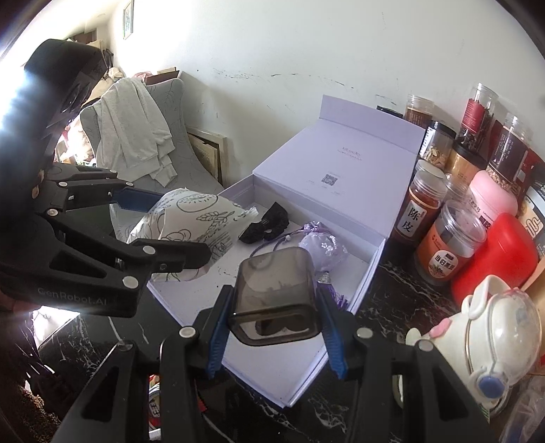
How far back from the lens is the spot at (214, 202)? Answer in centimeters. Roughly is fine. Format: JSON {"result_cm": 14}
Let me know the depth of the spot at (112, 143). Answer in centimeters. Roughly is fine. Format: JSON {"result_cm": 59}
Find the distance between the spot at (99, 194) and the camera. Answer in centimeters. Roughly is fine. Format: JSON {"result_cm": 12}
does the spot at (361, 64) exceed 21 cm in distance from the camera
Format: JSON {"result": true}
